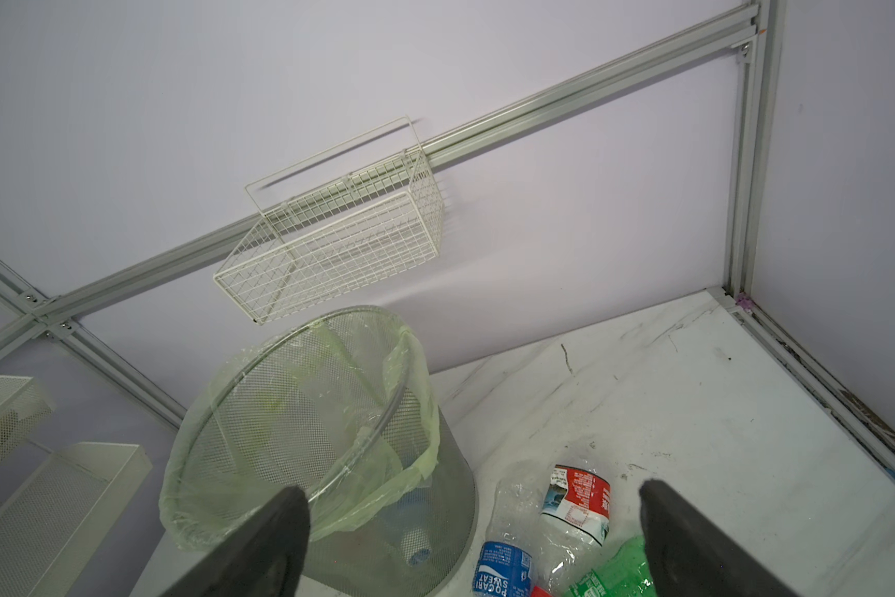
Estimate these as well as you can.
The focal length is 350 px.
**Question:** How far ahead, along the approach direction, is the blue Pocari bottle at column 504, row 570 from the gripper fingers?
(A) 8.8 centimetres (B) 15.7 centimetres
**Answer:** (B) 15.7 centimetres

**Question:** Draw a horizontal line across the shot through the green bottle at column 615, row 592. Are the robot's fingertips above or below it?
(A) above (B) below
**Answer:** (A) above

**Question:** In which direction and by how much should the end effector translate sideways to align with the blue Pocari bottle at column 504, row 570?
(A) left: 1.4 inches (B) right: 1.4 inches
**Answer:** (B) right: 1.4 inches

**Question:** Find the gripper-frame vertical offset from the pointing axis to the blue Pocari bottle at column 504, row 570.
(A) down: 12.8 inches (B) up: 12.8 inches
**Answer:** (A) down: 12.8 inches

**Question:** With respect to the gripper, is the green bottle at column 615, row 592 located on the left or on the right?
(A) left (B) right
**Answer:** (B) right

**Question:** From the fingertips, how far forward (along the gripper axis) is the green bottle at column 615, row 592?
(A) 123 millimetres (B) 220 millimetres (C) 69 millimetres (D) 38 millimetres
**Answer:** (A) 123 millimetres

